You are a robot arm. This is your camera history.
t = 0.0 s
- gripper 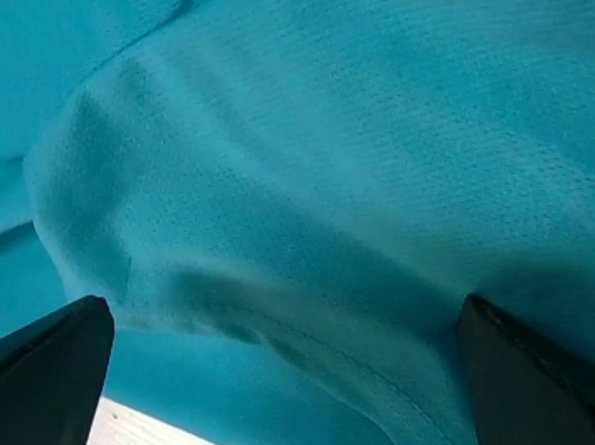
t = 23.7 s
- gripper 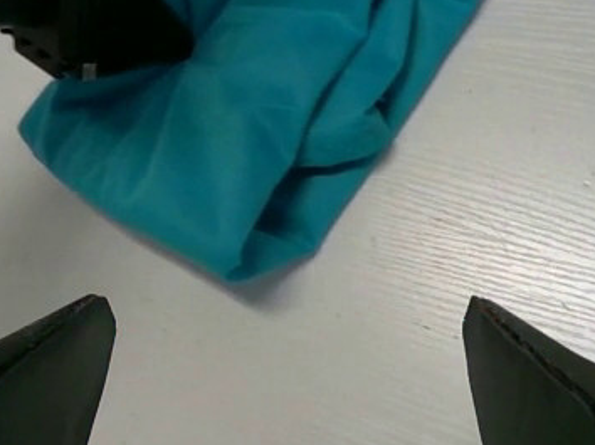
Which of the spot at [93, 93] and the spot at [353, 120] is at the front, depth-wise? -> Of the two, the spot at [93, 93] and the spot at [353, 120], the one nearest the camera is the spot at [353, 120].
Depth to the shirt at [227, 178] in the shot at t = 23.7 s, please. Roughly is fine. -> Relative to the camera, the shirt at [227, 178] in the shot at t = 23.7 s sits at a depth of 325 mm.
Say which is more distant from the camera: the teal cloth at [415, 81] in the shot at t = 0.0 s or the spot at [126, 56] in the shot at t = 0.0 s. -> Looking at the teal cloth at [415, 81] in the shot at t = 0.0 s and the spot at [126, 56] in the shot at t = 0.0 s, the one further back is the spot at [126, 56] in the shot at t = 0.0 s.
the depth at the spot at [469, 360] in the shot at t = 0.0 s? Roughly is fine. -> The spot at [469, 360] in the shot at t = 0.0 s lies at roughly 145 mm from the camera.
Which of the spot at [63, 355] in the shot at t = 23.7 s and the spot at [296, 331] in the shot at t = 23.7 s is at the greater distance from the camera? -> Given the spot at [63, 355] in the shot at t = 23.7 s and the spot at [296, 331] in the shot at t = 23.7 s, the farther one from the lens is the spot at [296, 331] in the shot at t = 23.7 s.
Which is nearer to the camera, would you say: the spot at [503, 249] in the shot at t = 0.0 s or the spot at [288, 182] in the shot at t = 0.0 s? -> Looking at the spot at [503, 249] in the shot at t = 0.0 s and the spot at [288, 182] in the shot at t = 0.0 s, the camera sits closer to the spot at [503, 249] in the shot at t = 0.0 s.
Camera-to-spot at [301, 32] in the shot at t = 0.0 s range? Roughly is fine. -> The range from the camera to the spot at [301, 32] in the shot at t = 0.0 s is 140 mm.
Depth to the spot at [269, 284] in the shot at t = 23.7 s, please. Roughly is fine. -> The scene depth at the spot at [269, 284] in the shot at t = 23.7 s is 345 mm.
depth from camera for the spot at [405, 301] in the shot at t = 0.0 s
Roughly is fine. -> The estimated depth of the spot at [405, 301] in the shot at t = 0.0 s from the camera is 154 mm.
